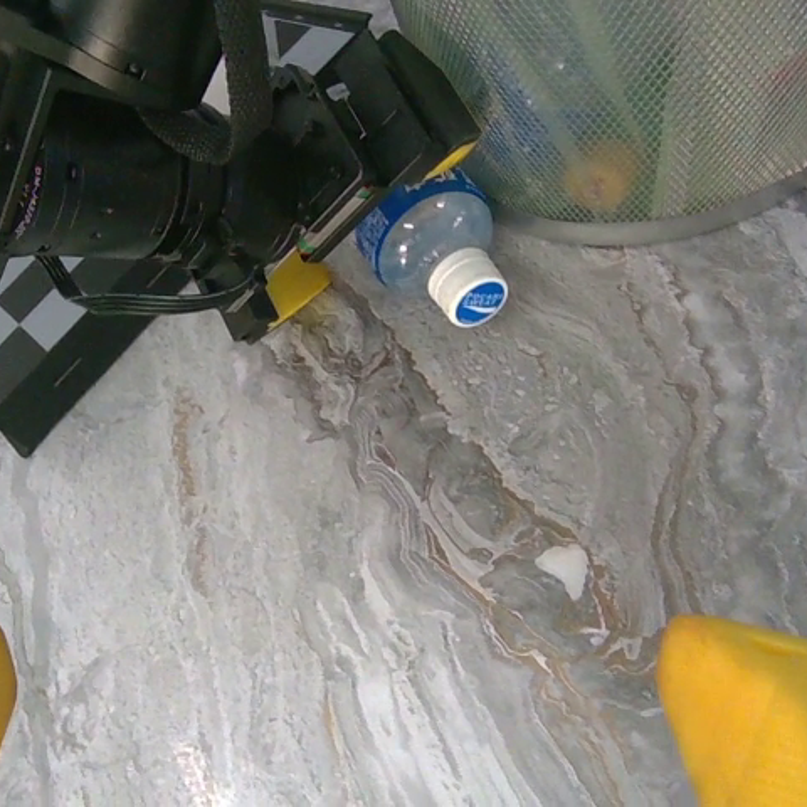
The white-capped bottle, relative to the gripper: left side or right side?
Right.
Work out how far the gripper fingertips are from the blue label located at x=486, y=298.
Roughly 22.8 centimetres.
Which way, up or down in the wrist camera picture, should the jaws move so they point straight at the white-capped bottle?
Up.
